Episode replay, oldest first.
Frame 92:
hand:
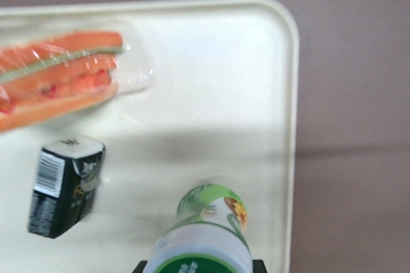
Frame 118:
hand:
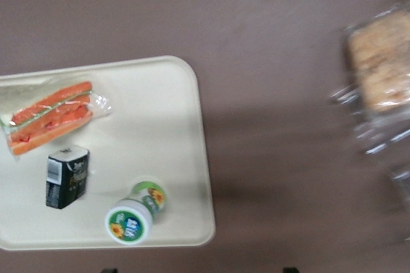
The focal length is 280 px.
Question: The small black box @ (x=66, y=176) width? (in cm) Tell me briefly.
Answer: I'd say 5.5 cm.

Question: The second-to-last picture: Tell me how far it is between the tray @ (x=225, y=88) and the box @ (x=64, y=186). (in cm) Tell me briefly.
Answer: Just about 14.7 cm.

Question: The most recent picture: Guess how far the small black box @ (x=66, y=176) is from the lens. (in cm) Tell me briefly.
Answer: Its depth is about 35.4 cm.

